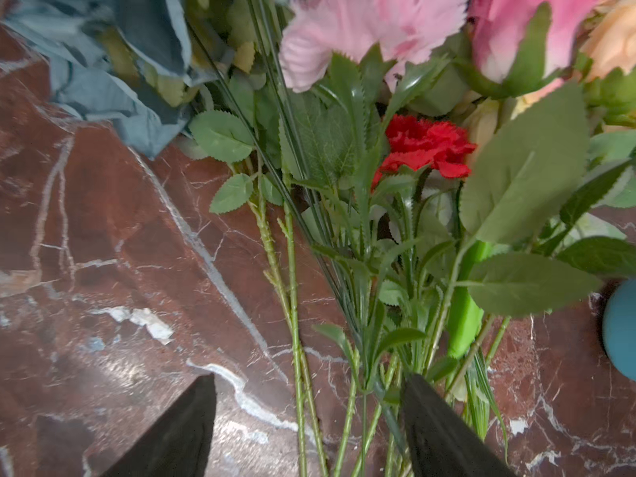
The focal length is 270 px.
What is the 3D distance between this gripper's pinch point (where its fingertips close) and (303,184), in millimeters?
90

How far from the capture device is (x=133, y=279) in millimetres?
185

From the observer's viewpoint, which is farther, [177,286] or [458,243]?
[177,286]

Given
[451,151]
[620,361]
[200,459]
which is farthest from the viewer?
[620,361]

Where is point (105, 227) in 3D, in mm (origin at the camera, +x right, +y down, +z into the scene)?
(-150, -7, 182)

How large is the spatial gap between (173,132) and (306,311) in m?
0.151

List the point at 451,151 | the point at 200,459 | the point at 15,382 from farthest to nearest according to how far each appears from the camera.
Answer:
the point at 15,382, the point at 451,151, the point at 200,459

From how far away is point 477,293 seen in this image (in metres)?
0.153

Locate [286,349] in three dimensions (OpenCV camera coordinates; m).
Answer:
(-0.025, 0.083, 0.211)

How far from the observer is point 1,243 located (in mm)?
167

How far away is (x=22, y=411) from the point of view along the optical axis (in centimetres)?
16.8

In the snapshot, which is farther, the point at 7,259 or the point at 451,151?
the point at 7,259

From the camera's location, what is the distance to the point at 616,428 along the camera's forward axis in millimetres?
293

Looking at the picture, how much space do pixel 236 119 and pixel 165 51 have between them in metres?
0.079

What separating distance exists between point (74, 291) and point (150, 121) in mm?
122

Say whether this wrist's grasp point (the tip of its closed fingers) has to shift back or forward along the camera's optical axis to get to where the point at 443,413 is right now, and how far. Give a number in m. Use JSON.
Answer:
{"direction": "back", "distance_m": 0.022}

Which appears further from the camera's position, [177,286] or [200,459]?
[177,286]

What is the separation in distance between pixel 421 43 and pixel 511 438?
32.7 centimetres

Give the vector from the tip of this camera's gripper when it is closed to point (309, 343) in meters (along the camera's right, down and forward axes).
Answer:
(-0.004, 0.029, 0.120)

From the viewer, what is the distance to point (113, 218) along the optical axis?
183 millimetres

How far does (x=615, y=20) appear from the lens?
6.47 inches

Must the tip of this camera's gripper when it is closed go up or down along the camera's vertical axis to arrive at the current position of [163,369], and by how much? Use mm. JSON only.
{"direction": "down", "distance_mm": 39}

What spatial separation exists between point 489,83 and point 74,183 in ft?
0.862

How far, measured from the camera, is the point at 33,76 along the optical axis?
173mm

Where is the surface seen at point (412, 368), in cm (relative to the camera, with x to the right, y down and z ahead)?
(6.1, 7.8, 17.5)

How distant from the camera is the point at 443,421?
0.071 m
